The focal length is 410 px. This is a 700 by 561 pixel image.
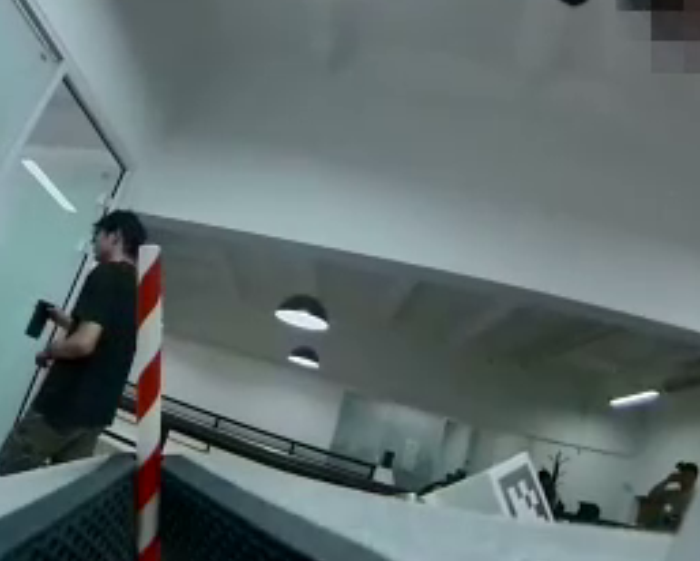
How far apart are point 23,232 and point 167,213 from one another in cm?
101.2

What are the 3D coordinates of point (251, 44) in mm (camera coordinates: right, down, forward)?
(-595, -1753, 2794)

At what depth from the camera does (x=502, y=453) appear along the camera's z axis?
311.60 inches

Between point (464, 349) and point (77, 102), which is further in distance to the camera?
point (464, 349)

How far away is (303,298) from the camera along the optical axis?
13.422 feet

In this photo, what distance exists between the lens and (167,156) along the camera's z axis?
2571mm

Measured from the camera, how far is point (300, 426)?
6.83 m

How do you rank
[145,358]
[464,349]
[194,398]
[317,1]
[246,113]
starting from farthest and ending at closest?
[464,349] > [194,398] > [246,113] > [317,1] > [145,358]

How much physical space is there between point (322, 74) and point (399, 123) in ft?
2.25

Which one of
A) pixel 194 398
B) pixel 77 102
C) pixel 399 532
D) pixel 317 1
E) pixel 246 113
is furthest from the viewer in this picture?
pixel 194 398

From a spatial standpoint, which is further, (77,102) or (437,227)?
(437,227)

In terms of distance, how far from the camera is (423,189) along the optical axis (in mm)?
2657

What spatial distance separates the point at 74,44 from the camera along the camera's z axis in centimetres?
148.2

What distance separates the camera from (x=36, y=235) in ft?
5.28

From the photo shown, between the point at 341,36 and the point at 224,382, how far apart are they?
18.056 feet

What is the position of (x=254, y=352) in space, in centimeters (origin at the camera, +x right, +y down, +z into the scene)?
(-148.8, 119.8, 670.1)

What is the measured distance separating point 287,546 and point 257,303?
6823mm

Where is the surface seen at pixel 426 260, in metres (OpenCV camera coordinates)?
(0.426, -0.111, 2.490)

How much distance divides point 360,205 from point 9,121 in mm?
1966

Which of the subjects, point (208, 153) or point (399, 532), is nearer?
point (399, 532)

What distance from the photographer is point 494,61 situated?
2.96m

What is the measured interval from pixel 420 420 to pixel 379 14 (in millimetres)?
6786

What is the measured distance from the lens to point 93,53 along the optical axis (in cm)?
164.5
